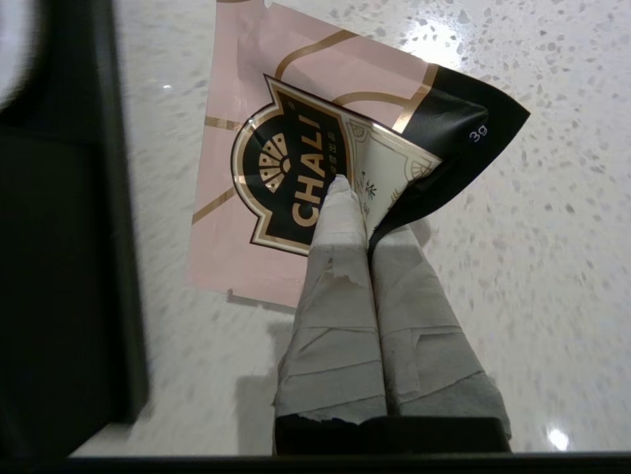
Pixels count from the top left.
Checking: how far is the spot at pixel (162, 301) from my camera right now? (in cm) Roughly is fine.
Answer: 20 centimeters.
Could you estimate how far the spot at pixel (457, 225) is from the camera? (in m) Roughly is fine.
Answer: 0.17 meters or so.
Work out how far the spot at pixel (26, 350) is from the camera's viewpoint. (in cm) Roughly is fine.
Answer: That's 14 centimeters.
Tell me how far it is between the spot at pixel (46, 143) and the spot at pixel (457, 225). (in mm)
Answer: Around 155 millimeters.
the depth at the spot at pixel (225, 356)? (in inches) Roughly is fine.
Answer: About 8 inches from the camera.
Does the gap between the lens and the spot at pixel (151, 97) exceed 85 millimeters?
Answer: Yes
